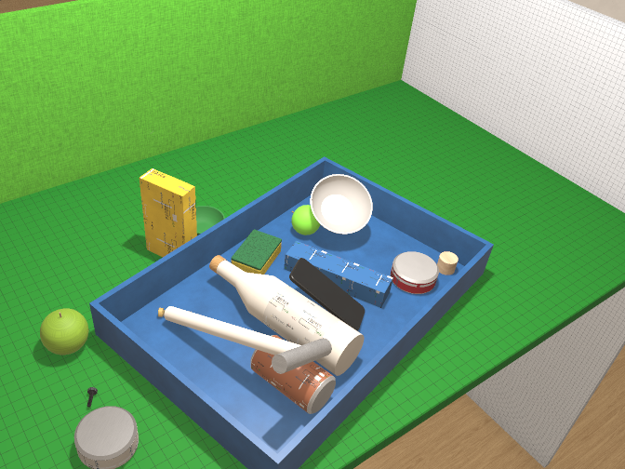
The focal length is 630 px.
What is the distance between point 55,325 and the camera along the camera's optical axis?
0.956 meters

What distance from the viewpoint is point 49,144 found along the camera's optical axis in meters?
1.257

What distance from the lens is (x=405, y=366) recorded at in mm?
1045

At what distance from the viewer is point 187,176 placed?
138.9 cm

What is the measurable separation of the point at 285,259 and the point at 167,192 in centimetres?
24.9

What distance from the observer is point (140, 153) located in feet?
4.626

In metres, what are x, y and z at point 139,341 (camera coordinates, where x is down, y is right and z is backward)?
(0.161, -0.258, -0.936)

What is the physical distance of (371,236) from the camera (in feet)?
4.210

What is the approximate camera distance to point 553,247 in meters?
1.313

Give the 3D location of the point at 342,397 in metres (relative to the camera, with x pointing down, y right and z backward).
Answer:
(0.230, 0.042, -0.896)

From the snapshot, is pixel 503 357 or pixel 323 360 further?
pixel 503 357

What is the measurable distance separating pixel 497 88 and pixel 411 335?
813mm

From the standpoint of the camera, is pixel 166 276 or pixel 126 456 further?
pixel 166 276

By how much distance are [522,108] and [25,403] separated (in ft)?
4.090

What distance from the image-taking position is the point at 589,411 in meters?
2.088

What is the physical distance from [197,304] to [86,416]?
285mm

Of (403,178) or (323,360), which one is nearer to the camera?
(323,360)
